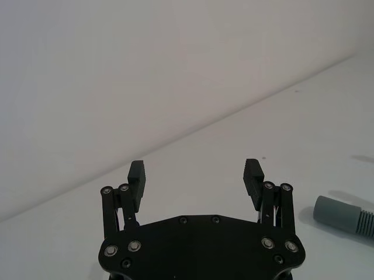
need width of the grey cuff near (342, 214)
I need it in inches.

1.0 in

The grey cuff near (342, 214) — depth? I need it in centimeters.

21.7 cm

